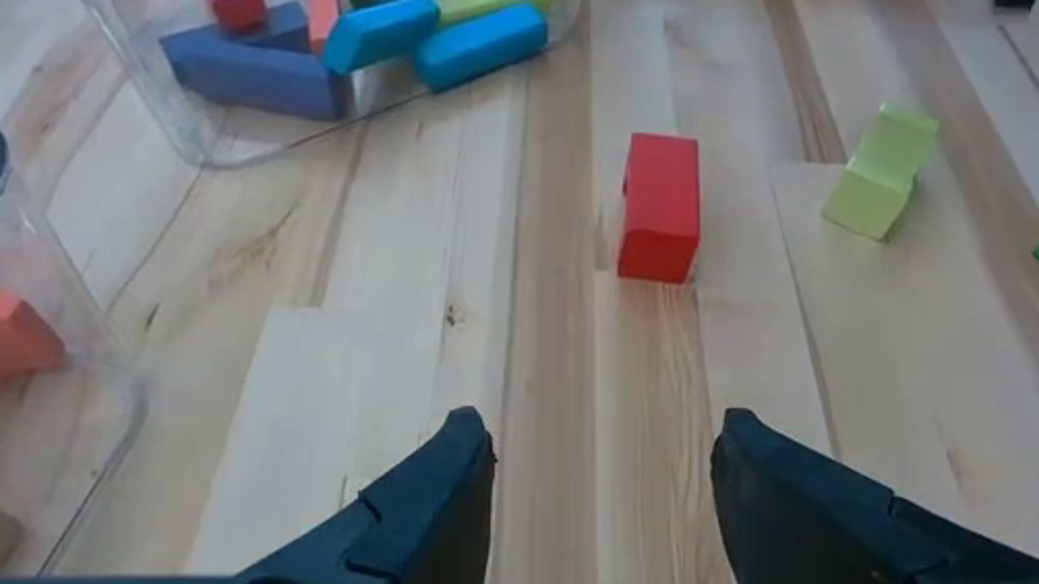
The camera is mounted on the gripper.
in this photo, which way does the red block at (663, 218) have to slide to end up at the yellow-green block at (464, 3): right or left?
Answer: left
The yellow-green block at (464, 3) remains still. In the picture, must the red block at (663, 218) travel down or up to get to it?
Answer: up
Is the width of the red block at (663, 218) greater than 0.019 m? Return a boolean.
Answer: True
